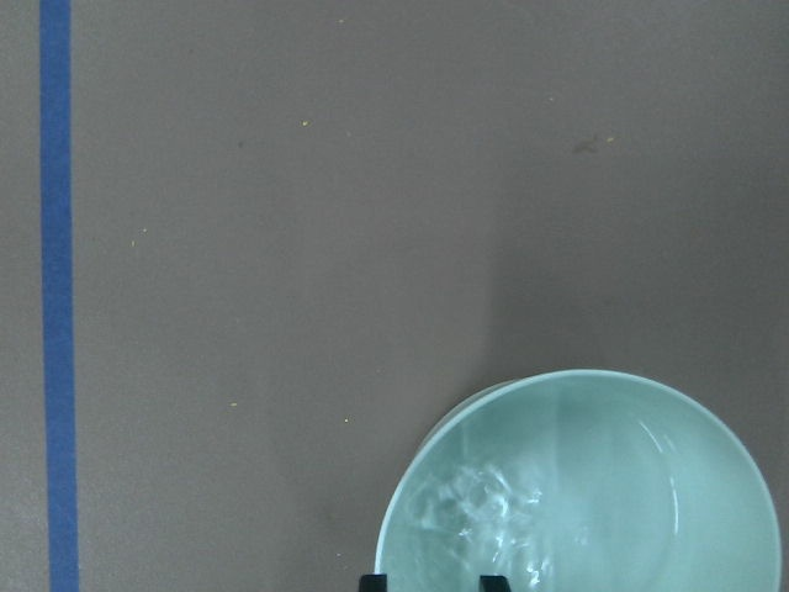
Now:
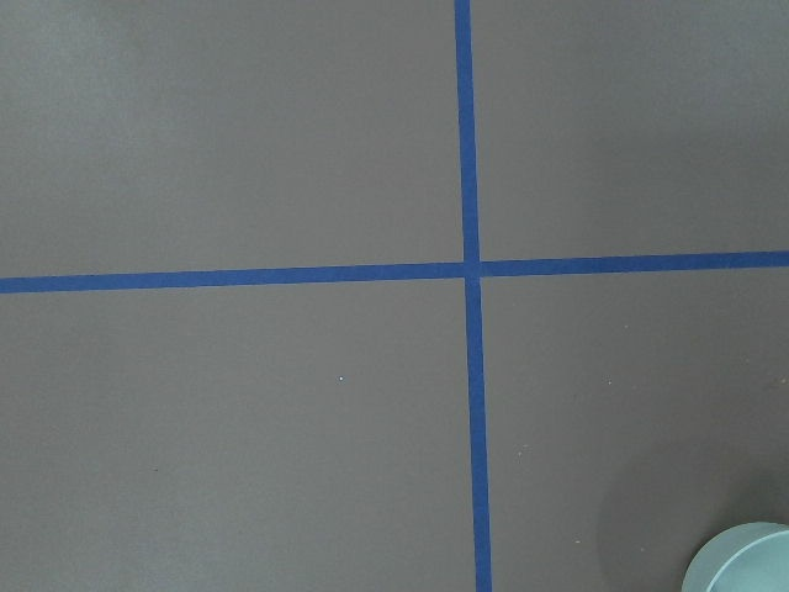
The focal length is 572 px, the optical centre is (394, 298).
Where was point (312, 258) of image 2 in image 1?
out of view
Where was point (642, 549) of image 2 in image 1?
[347, 419]
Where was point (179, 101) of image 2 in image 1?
out of view
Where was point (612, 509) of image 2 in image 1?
[297, 350]
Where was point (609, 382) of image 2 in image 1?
[304, 121]
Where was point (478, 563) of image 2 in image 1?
[54, 435]
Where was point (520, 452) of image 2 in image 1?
[135, 239]
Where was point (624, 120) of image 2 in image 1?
out of view
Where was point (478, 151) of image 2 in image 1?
out of view
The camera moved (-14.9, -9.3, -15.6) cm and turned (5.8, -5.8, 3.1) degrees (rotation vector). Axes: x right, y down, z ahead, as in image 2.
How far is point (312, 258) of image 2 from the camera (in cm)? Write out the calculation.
Match in image 1: out of view, so can't triangulate
Depth ≈ 36.9 cm
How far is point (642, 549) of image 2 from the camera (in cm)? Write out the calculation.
Match in image 1: (347, 419)
Lens distortion: small
Without the rotation = (347, 419) rotated by (-5.8, 5.8, -3.1) degrees = (413, 482)
Shift in x = 413 − 642 = -229 px
Pixels from centre = 413 − 394 = 19 px
Depth = (focal length × move right − pixels from centre × move ahead) ÷ shift = (572 × (-14.9) − 19 × (-15.6)) ÷ (-229) = (-8522.8 − (-296.4)) ÷ (-229) = -8226.4 ÷ (-229) = 35.9 cm
